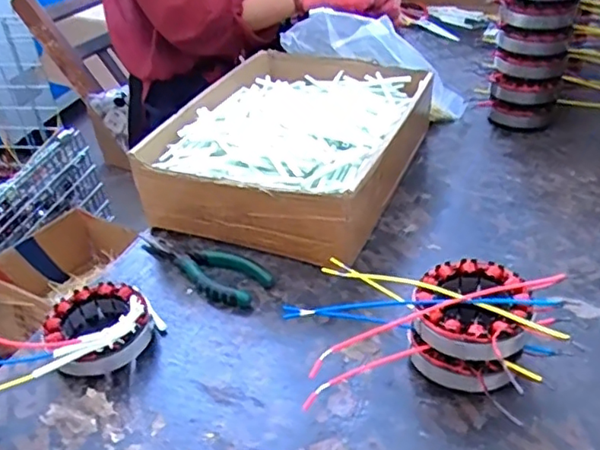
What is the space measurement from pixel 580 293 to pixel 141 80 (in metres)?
0.822

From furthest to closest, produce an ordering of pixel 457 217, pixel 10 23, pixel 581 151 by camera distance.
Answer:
1. pixel 10 23
2. pixel 581 151
3. pixel 457 217

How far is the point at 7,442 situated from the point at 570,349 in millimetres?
437

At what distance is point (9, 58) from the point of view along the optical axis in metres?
1.246

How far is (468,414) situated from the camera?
0.430 metres

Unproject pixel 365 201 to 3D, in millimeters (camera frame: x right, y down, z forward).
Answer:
(62, -23, 561)

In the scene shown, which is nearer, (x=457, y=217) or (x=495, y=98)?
(x=457, y=217)

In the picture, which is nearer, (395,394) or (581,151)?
(395,394)

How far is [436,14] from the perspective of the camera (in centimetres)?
113.5

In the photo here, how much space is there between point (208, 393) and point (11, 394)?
157 millimetres

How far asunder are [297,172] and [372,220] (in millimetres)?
105

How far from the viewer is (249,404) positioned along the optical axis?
44.7cm

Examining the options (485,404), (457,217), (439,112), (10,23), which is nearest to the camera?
(485,404)

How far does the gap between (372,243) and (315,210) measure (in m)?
0.098

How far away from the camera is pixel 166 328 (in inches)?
20.22

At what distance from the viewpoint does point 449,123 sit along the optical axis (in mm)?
810

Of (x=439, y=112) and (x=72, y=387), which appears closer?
(x=72, y=387)

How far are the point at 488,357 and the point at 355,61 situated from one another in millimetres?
500

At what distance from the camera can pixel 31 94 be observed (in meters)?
1.489

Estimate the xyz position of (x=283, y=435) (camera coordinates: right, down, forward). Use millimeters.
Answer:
(-12, 151, 424)

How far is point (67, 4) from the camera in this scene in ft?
3.826

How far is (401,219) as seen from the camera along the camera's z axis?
0.633m

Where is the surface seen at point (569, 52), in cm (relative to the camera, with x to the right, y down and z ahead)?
(32.8, -21.0, 72.2)
